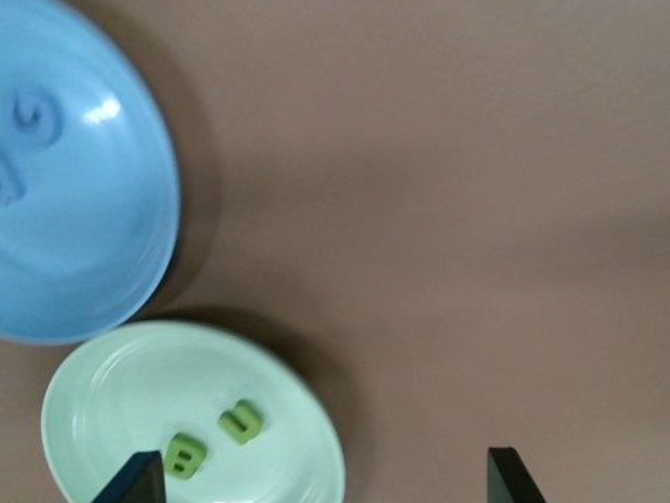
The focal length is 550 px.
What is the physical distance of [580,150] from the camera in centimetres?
26.9

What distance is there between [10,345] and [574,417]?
36.2 cm

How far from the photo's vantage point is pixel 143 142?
0.298 meters

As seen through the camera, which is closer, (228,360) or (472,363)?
(472,363)

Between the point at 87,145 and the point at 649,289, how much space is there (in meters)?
0.317

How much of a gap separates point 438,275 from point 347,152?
3.31 inches

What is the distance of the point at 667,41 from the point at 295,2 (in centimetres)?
17.8

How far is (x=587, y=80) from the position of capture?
258 millimetres

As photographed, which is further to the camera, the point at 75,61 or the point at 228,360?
the point at 228,360

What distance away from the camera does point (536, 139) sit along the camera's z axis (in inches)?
10.68

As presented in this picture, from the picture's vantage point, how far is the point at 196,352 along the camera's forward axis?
0.340m

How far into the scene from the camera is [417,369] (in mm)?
324

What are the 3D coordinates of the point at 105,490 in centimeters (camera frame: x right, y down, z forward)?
(-5.2, 5.5, 12.7)

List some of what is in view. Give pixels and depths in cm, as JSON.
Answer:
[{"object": "green plate", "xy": [122, 396], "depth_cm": 36.1}]

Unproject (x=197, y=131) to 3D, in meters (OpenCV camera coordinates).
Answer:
(-0.074, -0.065, 0.301)

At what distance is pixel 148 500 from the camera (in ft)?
0.452

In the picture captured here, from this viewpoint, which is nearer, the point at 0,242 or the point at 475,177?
the point at 475,177

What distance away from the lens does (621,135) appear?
263 mm
